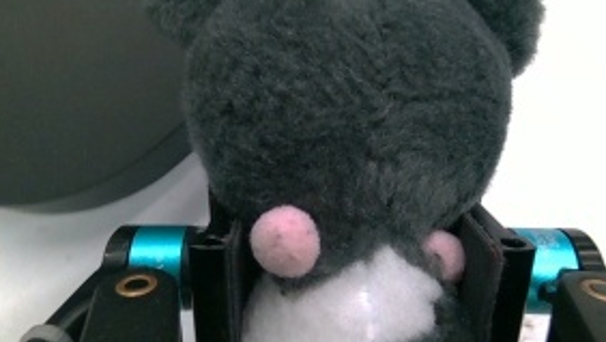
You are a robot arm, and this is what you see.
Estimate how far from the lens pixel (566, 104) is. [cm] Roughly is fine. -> 20 cm
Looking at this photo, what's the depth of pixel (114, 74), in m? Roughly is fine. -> 0.19 m
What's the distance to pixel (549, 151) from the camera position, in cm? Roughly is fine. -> 19 cm
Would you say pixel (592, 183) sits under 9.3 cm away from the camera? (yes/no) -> No
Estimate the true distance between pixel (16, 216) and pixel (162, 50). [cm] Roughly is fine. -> 9 cm
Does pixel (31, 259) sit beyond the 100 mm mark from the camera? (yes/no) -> Yes
